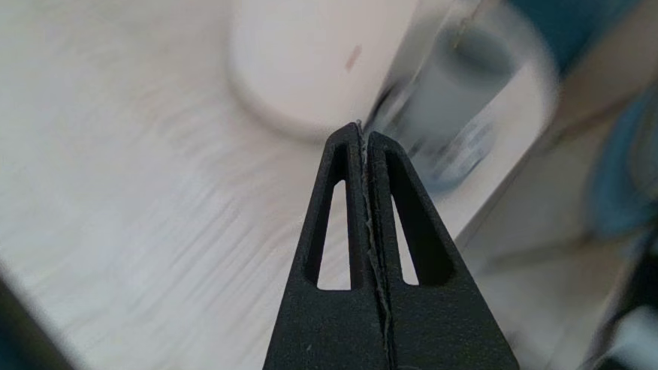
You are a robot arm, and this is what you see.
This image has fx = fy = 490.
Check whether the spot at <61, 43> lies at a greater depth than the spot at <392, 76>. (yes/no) yes
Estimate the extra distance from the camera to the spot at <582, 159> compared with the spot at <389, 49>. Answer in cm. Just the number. 121.9
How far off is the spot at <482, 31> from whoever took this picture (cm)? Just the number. 43.1
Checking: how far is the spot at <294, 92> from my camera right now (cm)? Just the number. 46.1
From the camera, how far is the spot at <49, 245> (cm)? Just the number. 42.8
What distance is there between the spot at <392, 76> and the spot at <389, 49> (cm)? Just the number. 5.2
